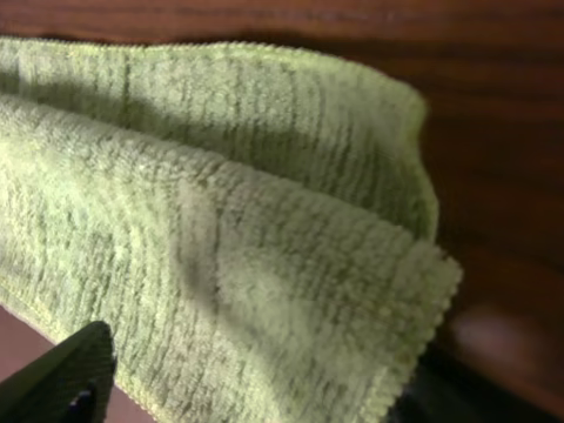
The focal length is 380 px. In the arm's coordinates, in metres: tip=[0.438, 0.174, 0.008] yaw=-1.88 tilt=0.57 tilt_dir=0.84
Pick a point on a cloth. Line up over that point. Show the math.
Cloth: at (172, 192)
Going straight down, the gripper lands at: (244, 345)
Offset right in the picture ≈ -0.020 m
Offset up in the picture ≈ 0.038 m
Picture right, in the arm's axes = (cos(yaw), sin(yaw)) = (cos(-1.88), sin(-1.88)) = (-0.304, -0.953)
Picture up, in the arm's axes = (-sin(yaw), cos(yaw)) = (0.953, -0.304)
Move = offset right × picture right + offset up × picture up = -0.020 × (-0.304, -0.953) + 0.038 × (0.953, -0.304) = (0.042, 0.008) m
Goal = tip + move = (0.438, 0.174) + (0.042, 0.008) = (0.480, 0.182) m
Distance to move = √(0.042² + 0.008²) = 0.043 m
Lined up to begin with (within 0.02 m)? 0.043 ≥ 0.02, so no
